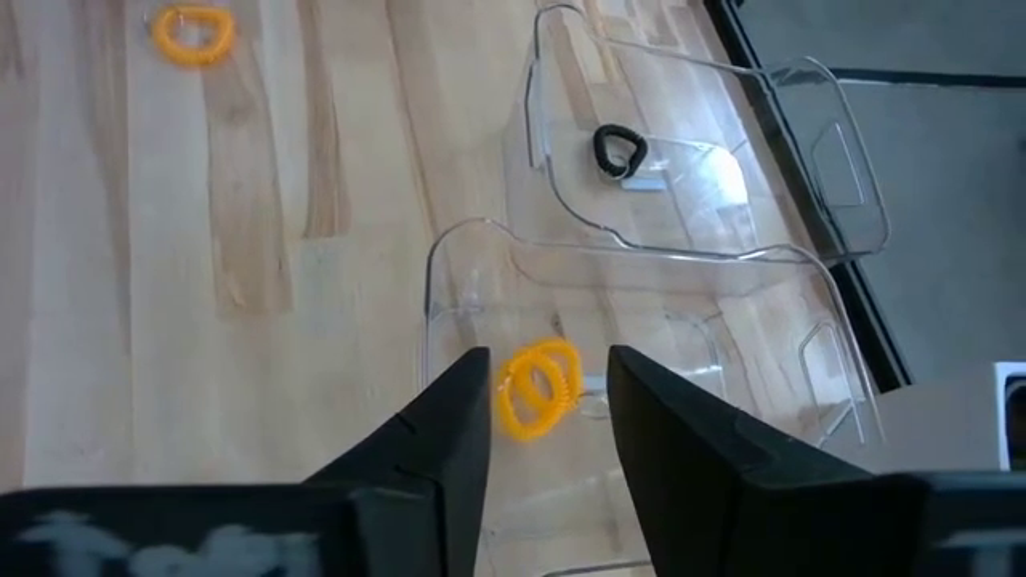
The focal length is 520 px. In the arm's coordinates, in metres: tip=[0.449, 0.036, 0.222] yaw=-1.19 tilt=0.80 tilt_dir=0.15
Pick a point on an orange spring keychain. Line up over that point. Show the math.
Orange spring keychain: pixel (539, 358)
Going straight down, the gripper lands at: (437, 466)
Gap right in the picture: about 0.060 m
Gap up in the picture: about 0.066 m
Picture right, in the arm's axes = (cos(yaw), sin(yaw)) = (cos(-1.19), sin(-1.19)) = (0.372, -0.928)
Picture up, in the arm's axes = (-sin(yaw), cos(yaw)) = (0.928, 0.372)
Move = gap right * picture right + gap up * picture up = 0.060 * (0.372, -0.928) + 0.066 * (0.928, 0.372) = (0.084, -0.031) m
Target = tip + move = (0.449, 0.036) + (0.084, -0.031) = (0.533, 0.005) m
Distance to move = sqrt(0.084^2 + (-0.031)^2) = 0.090 m
Lined up to begin with (within 0.02 m)? 0.090 >= 0.02, so no
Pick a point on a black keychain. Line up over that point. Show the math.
Black keychain: pixel (611, 130)
Going straight down, the gripper lands at: (437, 466)
Gap right in the picture: about 0.130 m
Gap up in the picture: about 0.273 m
Picture right, in the arm's axes = (cos(yaw), sin(yaw)) = (cos(-1.19), sin(-1.19)) = (0.372, -0.928)
Picture up, in the arm's axes = (-sin(yaw), cos(yaw)) = (0.928, 0.372)
Move = gap right * picture right + gap up * picture up = 0.130 * (0.372, -0.928) + 0.273 * (0.928, 0.372) = (0.302, -0.019) m
Target = tip + move = (0.449, 0.036) + (0.302, -0.019) = (0.751, 0.017) m
Distance to move = sqrt(0.302^2 + (-0.019)^2) = 0.303 m
Lined up to begin with (within 0.02 m)? 0.303 >= 0.02, so no
